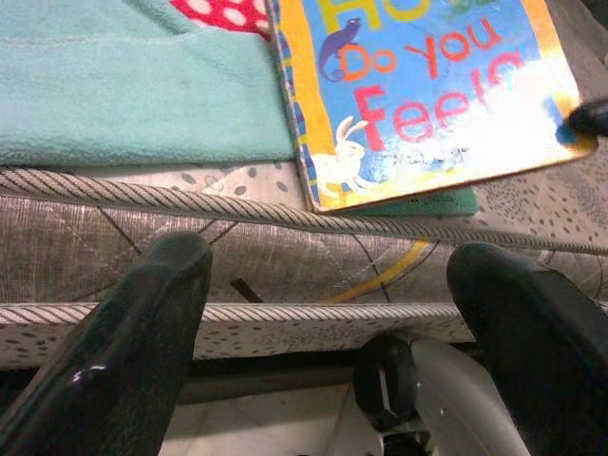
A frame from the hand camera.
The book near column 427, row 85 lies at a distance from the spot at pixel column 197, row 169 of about 148 millimetres.
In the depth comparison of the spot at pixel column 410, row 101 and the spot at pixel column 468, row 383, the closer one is the spot at pixel column 410, row 101.
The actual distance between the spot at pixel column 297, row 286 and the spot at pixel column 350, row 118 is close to 110 millimetres.
